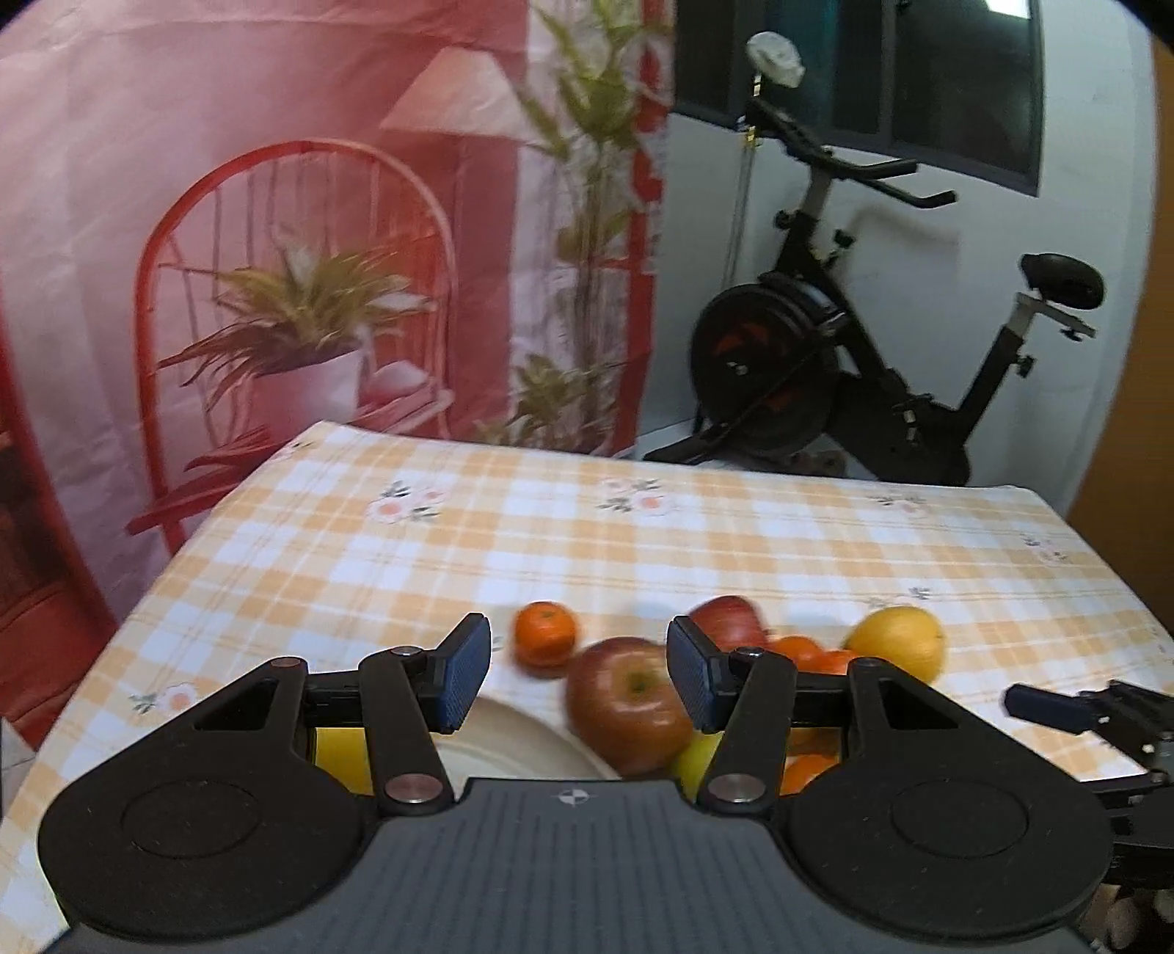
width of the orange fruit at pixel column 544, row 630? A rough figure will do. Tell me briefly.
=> That'd be about 35 millimetres.
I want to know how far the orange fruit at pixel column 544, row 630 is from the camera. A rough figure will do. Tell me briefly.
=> Around 288 millimetres.
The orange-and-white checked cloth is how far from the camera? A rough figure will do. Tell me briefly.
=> Its depth is about 380 millimetres.
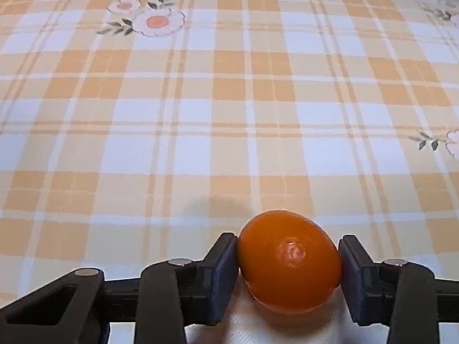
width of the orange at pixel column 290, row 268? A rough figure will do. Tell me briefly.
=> That'd be about 33 millimetres.
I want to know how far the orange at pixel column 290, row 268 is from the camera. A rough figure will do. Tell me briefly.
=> Around 135 millimetres.
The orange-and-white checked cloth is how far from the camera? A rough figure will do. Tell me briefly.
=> Its depth is about 206 millimetres.
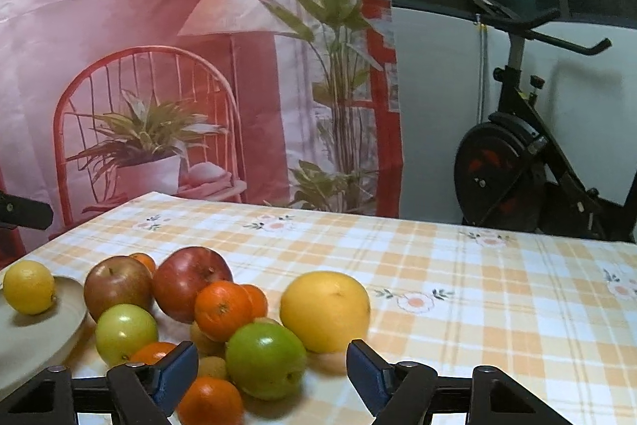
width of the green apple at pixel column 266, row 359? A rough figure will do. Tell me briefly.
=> That'd be about 47 millimetres.
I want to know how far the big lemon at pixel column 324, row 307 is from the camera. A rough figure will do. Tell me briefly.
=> Around 211 millimetres.
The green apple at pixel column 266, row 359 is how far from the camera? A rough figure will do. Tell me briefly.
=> Its depth is about 191 millimetres.
